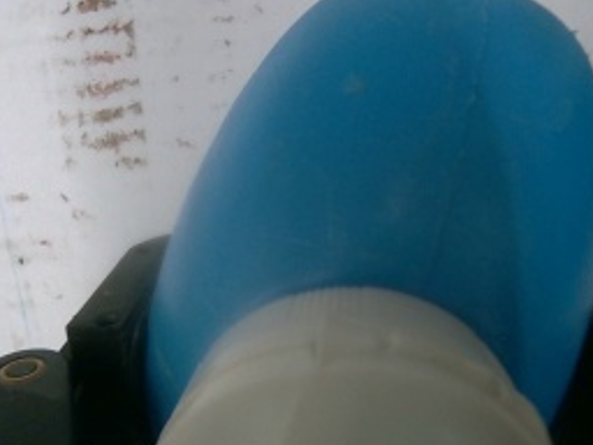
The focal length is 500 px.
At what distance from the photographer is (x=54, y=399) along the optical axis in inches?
2.59

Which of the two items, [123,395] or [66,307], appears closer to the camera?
[123,395]

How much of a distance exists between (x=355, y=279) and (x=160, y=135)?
0.547 feet

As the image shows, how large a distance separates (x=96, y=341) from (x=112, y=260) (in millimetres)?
164

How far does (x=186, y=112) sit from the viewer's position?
21.5 cm

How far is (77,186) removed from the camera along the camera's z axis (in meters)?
0.225

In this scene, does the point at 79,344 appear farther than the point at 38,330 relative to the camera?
No

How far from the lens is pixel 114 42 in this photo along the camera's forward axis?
0.209m

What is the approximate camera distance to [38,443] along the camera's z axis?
0.058 m

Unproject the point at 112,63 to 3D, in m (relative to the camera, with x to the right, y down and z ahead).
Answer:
(-0.078, -0.067, 0.211)

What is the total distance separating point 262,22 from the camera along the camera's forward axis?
0.205 meters

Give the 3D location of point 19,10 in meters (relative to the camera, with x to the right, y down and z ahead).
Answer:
(-0.116, -0.089, 0.207)

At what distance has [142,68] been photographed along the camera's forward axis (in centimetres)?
21.1

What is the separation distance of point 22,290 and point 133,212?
0.237 ft

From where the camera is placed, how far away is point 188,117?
0.706 ft

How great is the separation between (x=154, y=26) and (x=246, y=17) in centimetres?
3.9

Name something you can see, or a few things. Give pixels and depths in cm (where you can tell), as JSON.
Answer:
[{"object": "bottle", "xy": [401, 177], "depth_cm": 7.5}, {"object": "cap", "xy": [355, 420]}]

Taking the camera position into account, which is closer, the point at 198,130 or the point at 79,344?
the point at 79,344
